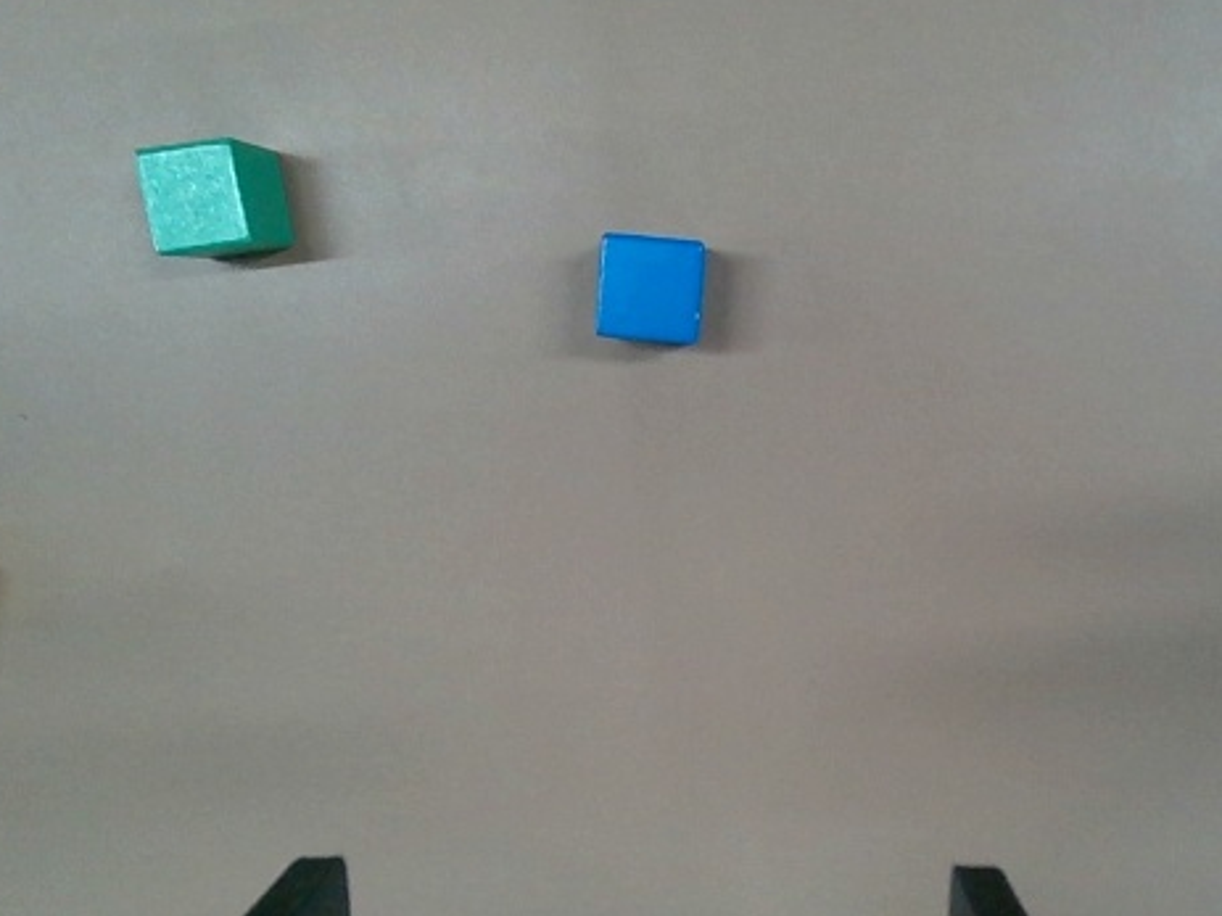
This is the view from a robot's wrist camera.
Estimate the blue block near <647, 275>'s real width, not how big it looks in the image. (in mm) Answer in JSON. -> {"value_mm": 48}
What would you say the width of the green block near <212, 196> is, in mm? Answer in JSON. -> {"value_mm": 65}
